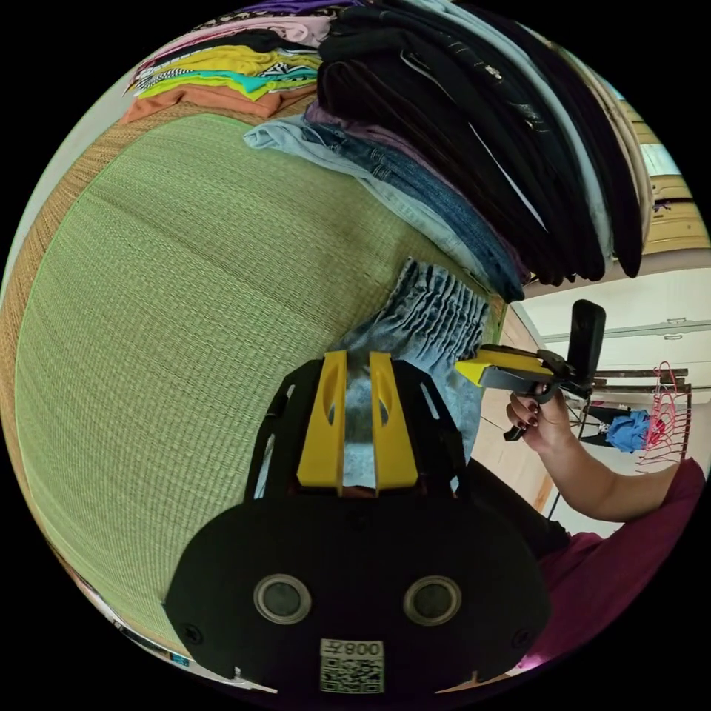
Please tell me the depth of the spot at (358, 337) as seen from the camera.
10.8 inches
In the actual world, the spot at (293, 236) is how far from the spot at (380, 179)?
6.7 inches
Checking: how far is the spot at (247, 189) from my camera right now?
8.9 inches
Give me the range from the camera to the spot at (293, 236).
10.2 inches
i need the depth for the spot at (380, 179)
10.1 inches
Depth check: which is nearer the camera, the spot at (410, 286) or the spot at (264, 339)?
the spot at (264, 339)
